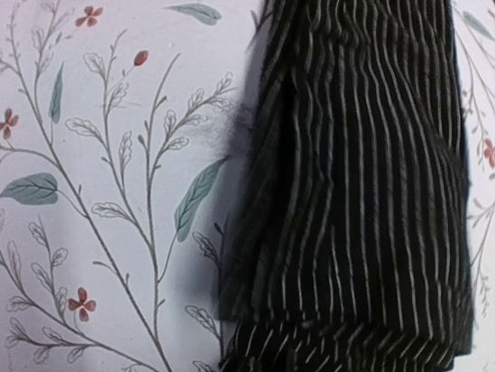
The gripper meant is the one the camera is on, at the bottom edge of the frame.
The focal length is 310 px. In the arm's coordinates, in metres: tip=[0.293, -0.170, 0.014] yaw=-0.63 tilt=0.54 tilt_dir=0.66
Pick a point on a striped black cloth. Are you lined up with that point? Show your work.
Striped black cloth: at (345, 273)
Spot straight below the gripper: (270, 359)
Gap right in the image: about 0.028 m
Gap up in the image: about 0.031 m
Image right, in the arm's axes = (cos(yaw), sin(yaw)) = (cos(-0.63), sin(-0.63)) = (0.808, -0.589)
Image up, in the arm's axes = (-sin(yaw), cos(yaw)) = (0.589, 0.808)
Move = gap right * image right + gap up * image up = 0.028 * (0.808, -0.589) + 0.031 * (0.589, 0.808) = (0.041, 0.009) m
New position = tip + move = (0.293, -0.170) + (0.041, 0.009) = (0.334, -0.161) m
Distance to move = sqrt(0.041^2 + 0.009^2) = 0.042 m
Lined up (within 0.02 m)? 0.042 >= 0.02, so no
